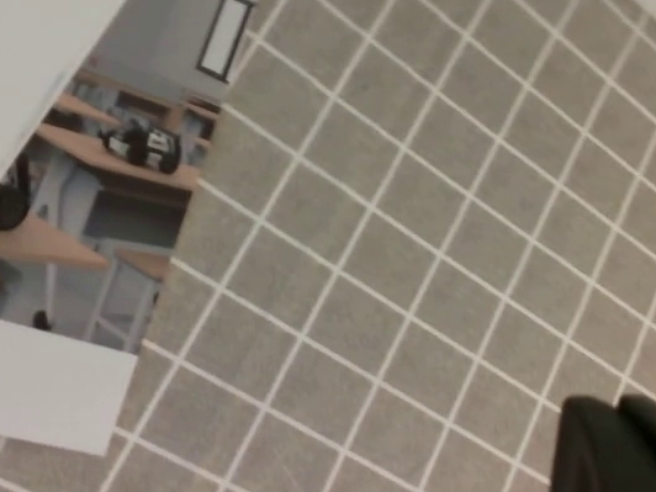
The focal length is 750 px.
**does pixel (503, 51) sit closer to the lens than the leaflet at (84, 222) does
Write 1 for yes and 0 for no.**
0

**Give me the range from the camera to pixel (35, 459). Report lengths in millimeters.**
roughly 317 millimeters

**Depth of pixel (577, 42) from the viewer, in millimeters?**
roughly 461 millimeters

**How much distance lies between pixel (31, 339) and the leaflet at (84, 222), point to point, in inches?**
roughly 2.1 inches

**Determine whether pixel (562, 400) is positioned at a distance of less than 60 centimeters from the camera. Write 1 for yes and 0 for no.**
1

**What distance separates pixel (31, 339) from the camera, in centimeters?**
roughly 31.5 centimeters

